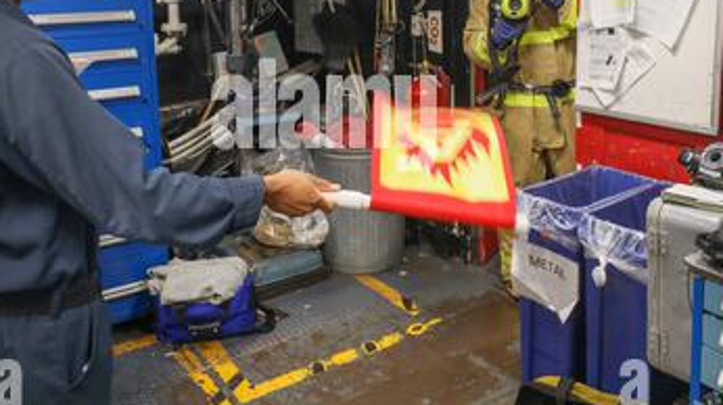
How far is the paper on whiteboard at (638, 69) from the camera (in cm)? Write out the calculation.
Endpoints: (637, 39), (623, 94)
Physical size ≈ 26.1 cm
Size in pixels = √((637 - 623)² + (94 - 39)²) = 57 px
Focal length ≈ 710 px
Distance from the camera = focal length · physical size / size in pixels = 710 · 26.1 / 57 = 325.1 cm
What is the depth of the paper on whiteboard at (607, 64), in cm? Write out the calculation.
Endpoints: (605, 29), (605, 91)
Physical size ≈ 29.6 cm
Size in pixels = 91 - 29 = 62 px
Distance from the camera = focal length · physical size / size in pixels = 710 · 29.6 / 62 = 339.0 cm
